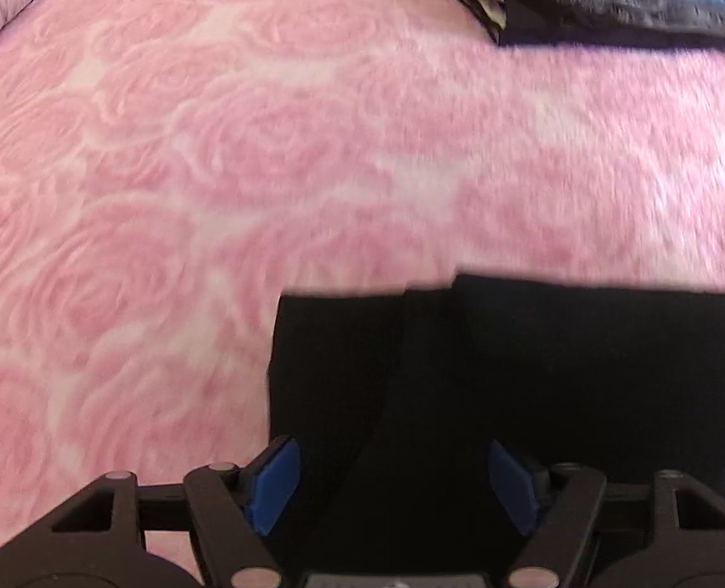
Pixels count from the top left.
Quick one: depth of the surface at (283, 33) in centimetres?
35.9
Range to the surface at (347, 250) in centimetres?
26.1
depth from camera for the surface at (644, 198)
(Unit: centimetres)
27.4
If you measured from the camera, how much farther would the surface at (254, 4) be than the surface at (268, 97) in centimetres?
6.7
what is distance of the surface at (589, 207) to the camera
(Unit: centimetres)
27.0
